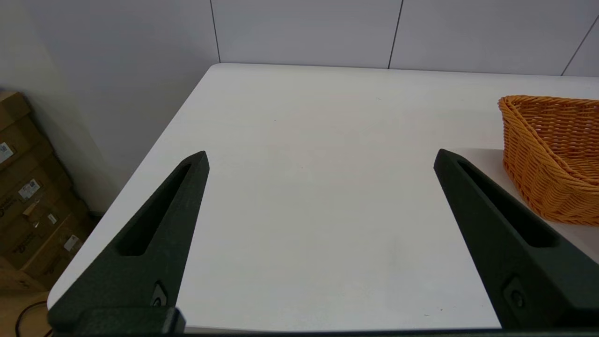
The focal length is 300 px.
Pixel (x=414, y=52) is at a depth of 64.2 cm.
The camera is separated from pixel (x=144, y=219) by 8.4 cm.
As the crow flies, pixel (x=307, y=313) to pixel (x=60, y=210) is 91.8 cm.
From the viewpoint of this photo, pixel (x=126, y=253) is 7.6 cm away.
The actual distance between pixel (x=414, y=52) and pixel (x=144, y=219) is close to 68.0 cm.
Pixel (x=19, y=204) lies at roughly 74.2 cm from the camera.
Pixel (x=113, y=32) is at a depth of 59.8 cm.
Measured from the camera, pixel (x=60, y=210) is 85.7 cm away.
